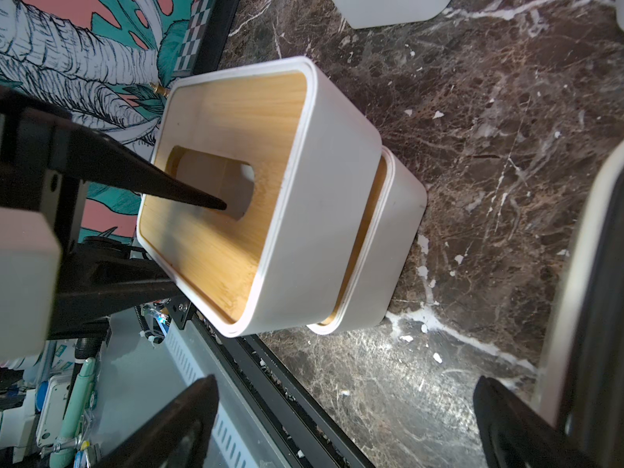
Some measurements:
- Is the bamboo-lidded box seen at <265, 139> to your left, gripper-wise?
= yes
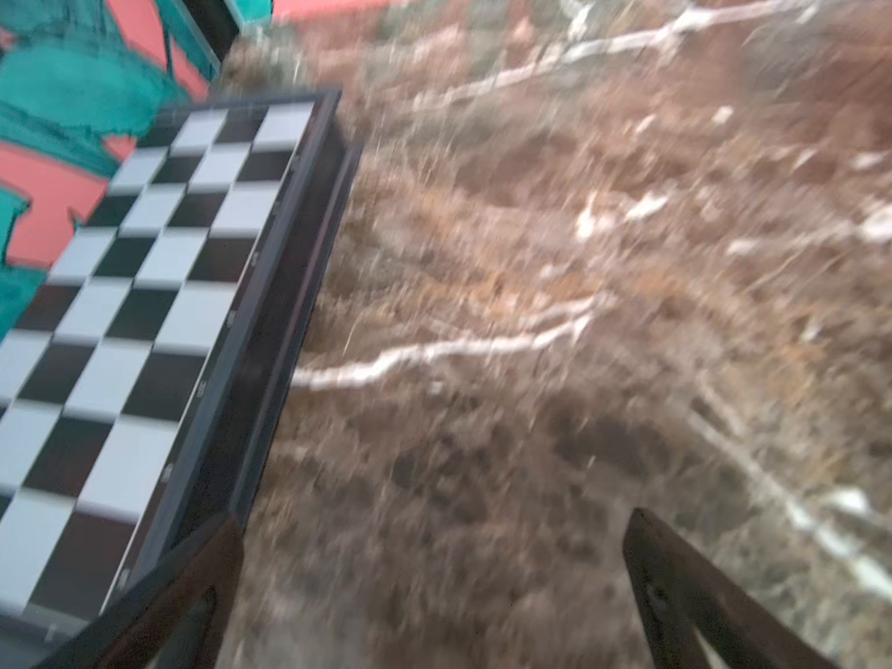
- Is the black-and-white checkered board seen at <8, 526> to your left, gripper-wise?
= yes
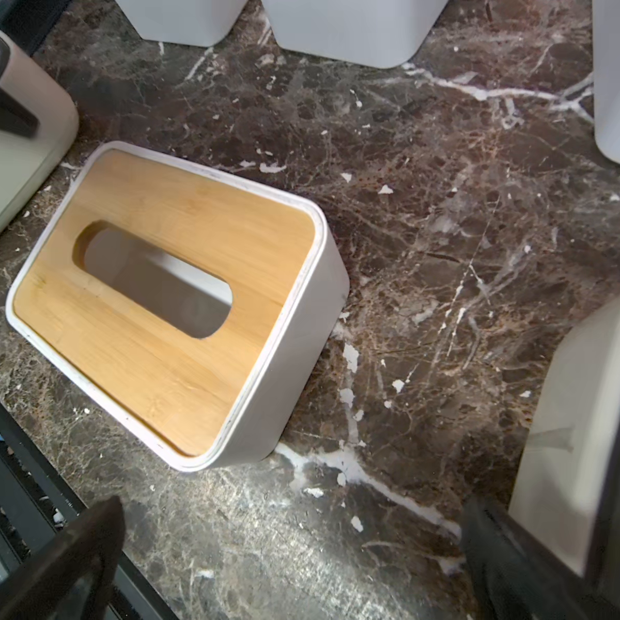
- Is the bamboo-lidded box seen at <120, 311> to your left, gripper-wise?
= yes
